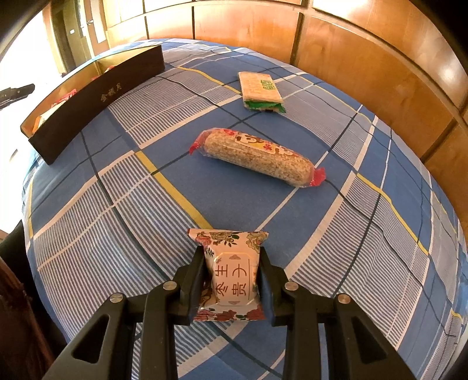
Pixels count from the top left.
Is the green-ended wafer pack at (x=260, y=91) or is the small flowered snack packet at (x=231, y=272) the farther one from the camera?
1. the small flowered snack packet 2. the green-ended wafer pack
2.
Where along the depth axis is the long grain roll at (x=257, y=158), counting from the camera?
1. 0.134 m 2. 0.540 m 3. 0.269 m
1.
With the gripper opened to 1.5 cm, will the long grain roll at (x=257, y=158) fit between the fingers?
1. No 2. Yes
1.
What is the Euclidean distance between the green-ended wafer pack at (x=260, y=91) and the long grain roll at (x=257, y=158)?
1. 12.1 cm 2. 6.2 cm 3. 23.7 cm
1.
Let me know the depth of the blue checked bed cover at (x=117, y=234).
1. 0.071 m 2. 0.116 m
2.
